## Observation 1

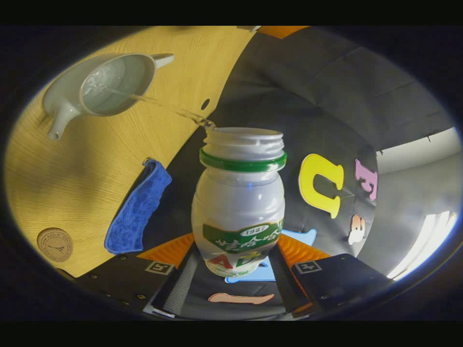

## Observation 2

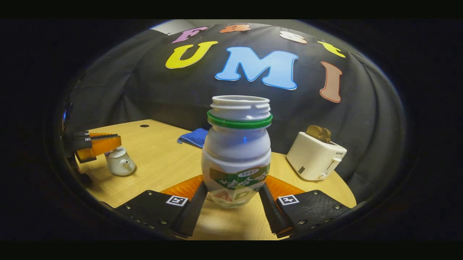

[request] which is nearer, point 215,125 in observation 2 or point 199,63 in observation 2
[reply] Point 215,125 in observation 2.
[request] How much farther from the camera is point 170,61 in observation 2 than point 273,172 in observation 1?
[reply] 37.9 centimetres.
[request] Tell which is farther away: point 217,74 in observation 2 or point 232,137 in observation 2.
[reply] Point 217,74 in observation 2.
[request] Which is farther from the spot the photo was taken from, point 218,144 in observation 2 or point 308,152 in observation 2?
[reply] Point 308,152 in observation 2.
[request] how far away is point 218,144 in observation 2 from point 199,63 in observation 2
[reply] 57.7 centimetres.
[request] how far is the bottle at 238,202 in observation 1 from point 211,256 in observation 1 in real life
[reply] 6.4 centimetres.
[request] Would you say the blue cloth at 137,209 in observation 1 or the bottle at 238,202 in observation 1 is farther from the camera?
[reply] The blue cloth.
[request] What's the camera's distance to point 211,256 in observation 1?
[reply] 10.2 centimetres.
